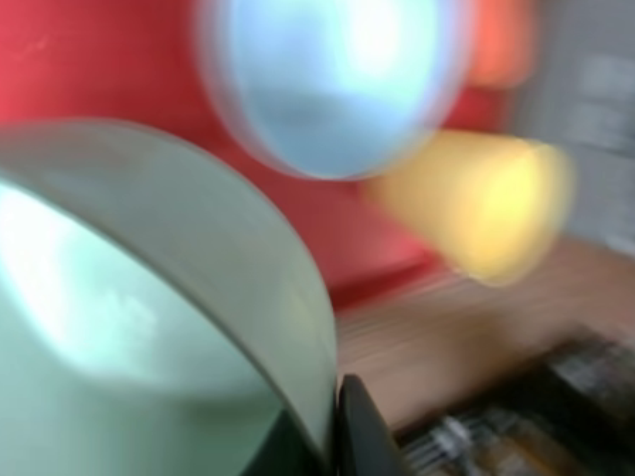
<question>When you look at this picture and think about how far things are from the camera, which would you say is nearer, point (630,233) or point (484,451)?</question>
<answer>Point (630,233)</answer>
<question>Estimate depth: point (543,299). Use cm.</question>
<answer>~50.1 centimeters</answer>
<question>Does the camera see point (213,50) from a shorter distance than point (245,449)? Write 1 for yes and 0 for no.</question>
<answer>0</answer>
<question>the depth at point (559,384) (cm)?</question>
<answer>~51.0 centimeters</answer>
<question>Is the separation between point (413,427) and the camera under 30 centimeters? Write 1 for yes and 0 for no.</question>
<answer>0</answer>
